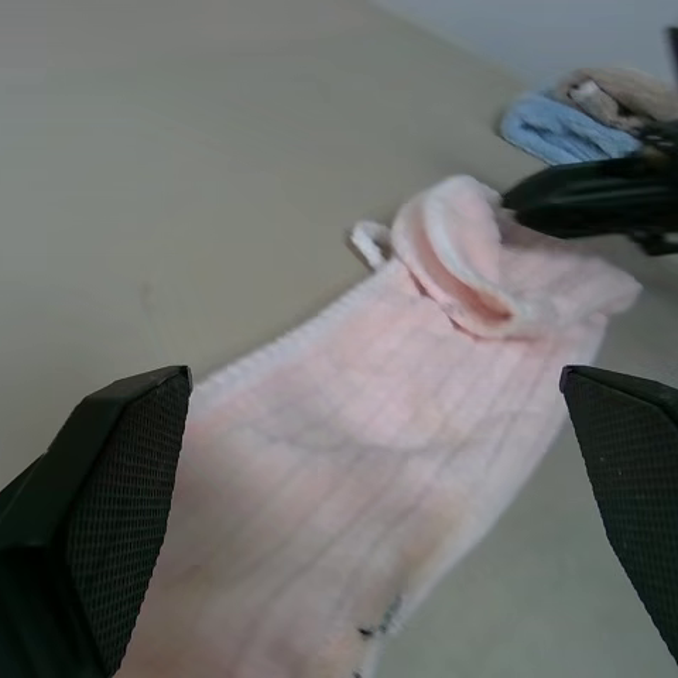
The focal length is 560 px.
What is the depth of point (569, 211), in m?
0.290
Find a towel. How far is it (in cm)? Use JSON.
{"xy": [356, 452], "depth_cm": 19.6}
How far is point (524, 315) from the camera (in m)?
0.270
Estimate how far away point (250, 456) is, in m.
0.179
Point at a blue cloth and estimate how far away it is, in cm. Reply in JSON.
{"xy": [541, 126], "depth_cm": 48.8}
